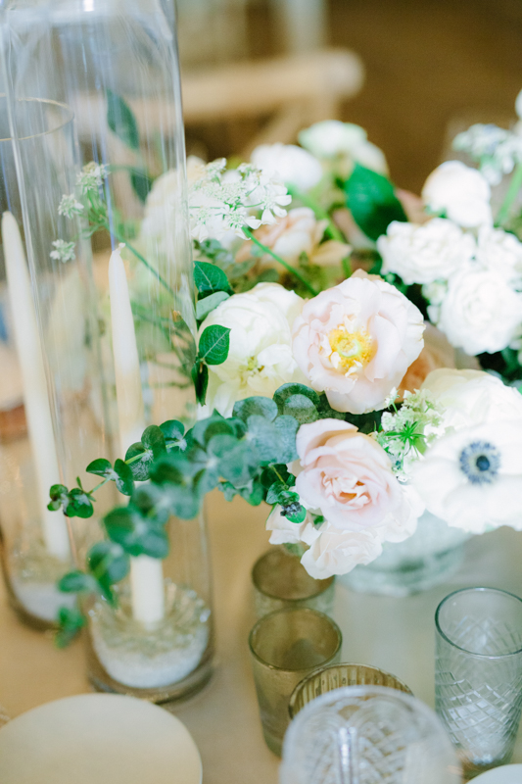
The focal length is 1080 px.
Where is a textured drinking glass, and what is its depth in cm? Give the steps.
Position in the image: (288, 661)
Opposite edges: (264, 739), (308, 608)
Apparent size = sqrt((308 - 264)**2 + (739 - 608)**2) = 138 px
Real size ~ 9.0 cm
Depth = focal length * real size / apparent size = 1080 * 9.0 / 138 = 70.4 cm
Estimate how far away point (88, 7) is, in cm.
62.8
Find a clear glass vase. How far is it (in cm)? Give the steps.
Position in the image: (412, 561)
Opposite edges: (353, 590), (471, 534)
Apparent size = sqrt((471 - 353)**2 + (590 - 534)**2) = 131 px
Real size ~ 9.5 cm
Depth = focal length * real size / apparent size = 1080 * 9.5 / 131 = 78.3 cm
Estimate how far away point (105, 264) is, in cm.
66.8
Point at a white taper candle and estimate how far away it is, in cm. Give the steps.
Position in the image: (132, 430)
Opposite edges: (118, 248), (150, 624)
Apparent size = sqrt((150 - 118)**2 + (624 - 248)**2) = 377 px
Real size ~ 23.9 cm
Depth = focal length * real size / apparent size = 1080 * 23.9 / 377 = 68.5 cm
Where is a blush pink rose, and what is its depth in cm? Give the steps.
Position in the image: (357, 342)
Opposite edges: (329, 402), (385, 281)
Apparent size = sqrt((385 - 329)**2 + (402 - 281)**2) = 133 px
Real size ~ 7.6 cm
Depth = focal length * real size / apparent size = 1080 * 7.6 / 133 = 61.7 cm
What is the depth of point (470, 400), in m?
0.624
